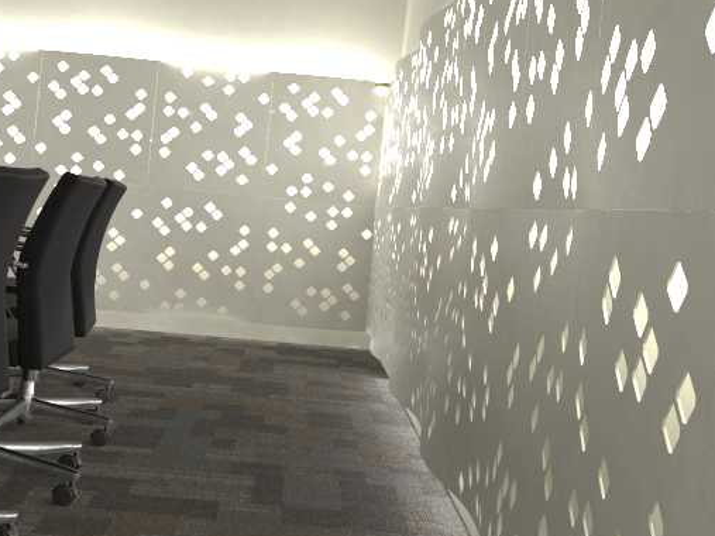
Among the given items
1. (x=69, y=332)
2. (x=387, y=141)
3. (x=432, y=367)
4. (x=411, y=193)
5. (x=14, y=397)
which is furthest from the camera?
(x=387, y=141)

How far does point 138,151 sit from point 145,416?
108 inches

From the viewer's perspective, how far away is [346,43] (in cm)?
659

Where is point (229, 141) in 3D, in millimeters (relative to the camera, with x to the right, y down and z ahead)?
(-665, -654, 6449)

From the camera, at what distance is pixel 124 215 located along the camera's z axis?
645cm

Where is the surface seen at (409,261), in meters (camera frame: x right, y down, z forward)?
(0.19, -0.02, 4.46)

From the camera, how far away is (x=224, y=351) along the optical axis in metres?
6.01

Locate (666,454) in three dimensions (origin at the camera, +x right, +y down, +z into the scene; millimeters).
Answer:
(314, 189, 1288)

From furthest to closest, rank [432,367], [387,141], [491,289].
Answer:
[387,141] > [432,367] > [491,289]

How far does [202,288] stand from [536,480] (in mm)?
4712

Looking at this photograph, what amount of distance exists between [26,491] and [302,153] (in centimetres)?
369

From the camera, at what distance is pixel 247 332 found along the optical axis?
6.65m

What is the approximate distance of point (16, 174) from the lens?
2.26m

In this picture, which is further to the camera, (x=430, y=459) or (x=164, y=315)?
(x=164, y=315)

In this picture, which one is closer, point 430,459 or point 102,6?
point 430,459

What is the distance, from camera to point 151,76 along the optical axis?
6412 millimetres

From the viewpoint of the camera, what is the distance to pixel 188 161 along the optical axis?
644cm

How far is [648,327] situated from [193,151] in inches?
207

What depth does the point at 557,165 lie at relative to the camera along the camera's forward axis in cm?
204

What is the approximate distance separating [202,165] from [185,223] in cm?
35

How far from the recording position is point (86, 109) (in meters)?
6.41

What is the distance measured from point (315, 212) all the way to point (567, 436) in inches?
190

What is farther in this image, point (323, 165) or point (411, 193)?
point (323, 165)
